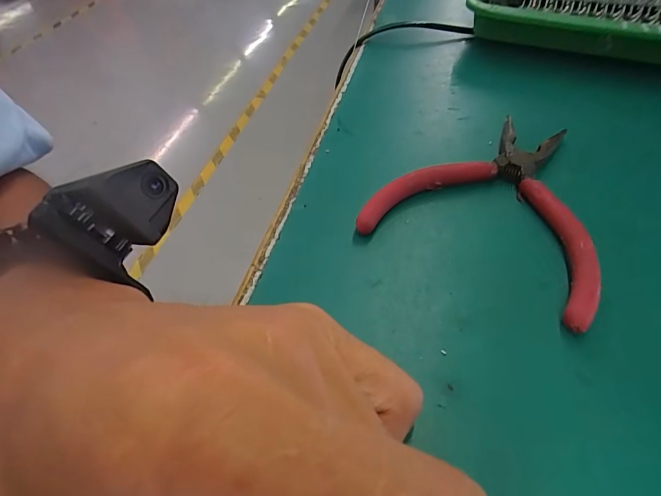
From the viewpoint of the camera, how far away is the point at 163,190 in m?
0.168

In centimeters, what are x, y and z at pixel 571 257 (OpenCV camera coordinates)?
(9.7, 0.4, 16.2)

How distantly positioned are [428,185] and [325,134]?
6.9 cm

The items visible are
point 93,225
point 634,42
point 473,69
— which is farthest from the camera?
point 473,69

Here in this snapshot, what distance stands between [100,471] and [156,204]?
4.92 inches

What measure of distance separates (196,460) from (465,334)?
112 mm

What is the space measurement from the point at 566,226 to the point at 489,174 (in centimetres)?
4.3

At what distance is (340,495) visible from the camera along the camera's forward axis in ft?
0.179

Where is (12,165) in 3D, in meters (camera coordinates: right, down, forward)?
(-0.192, -0.050, 0.243)

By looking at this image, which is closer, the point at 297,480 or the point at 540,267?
the point at 297,480

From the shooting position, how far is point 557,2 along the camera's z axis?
0.288 metres

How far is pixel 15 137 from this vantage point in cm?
24.4

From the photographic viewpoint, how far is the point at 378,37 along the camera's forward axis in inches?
11.76

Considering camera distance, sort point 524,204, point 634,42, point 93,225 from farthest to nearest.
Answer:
point 634,42 > point 524,204 > point 93,225

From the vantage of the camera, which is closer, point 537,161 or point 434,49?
point 537,161

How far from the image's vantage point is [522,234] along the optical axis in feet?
0.582

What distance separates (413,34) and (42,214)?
0.864 feet

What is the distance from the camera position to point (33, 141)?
10.45 inches

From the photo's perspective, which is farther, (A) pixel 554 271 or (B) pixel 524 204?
(B) pixel 524 204

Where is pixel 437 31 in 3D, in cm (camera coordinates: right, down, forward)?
(7.9, -16.1, 30.0)

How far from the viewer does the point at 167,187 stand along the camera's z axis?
170 mm

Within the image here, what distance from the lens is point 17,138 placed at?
244 mm
